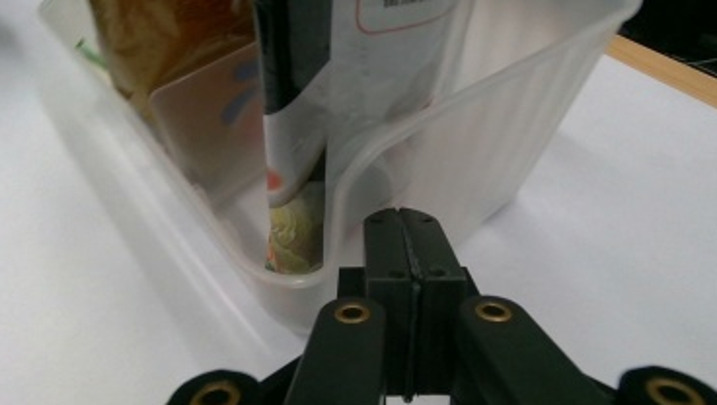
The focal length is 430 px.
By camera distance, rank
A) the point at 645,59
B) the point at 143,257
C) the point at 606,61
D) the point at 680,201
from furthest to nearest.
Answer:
the point at 645,59 > the point at 606,61 > the point at 680,201 > the point at 143,257

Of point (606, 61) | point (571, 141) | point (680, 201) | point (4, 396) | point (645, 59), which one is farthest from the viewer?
point (645, 59)

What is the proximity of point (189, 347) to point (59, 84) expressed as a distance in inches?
7.97

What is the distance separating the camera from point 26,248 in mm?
178

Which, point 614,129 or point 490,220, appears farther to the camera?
point 614,129

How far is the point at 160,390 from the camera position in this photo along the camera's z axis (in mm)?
140

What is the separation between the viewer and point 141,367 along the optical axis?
0.476 ft

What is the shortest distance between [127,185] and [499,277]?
0.572 feet

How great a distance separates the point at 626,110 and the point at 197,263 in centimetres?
24.4

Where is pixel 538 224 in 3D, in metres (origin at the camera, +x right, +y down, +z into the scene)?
(0.080, 0.010, 0.187)

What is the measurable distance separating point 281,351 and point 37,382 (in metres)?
0.082

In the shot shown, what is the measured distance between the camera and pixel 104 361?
14.6 centimetres

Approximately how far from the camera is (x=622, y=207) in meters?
0.194

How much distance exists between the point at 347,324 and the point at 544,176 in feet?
0.561

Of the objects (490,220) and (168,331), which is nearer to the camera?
(168,331)

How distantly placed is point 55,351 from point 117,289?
0.093ft

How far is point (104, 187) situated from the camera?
20.1 centimetres

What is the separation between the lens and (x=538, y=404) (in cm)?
5.0

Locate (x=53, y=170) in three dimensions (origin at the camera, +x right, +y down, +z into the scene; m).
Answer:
(-0.150, -0.016, 0.209)

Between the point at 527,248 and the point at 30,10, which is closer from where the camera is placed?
the point at 527,248

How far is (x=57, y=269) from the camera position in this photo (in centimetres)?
17.1

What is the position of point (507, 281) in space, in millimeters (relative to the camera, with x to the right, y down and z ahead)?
(60, 32, 168)

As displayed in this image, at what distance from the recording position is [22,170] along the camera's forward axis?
0.208m
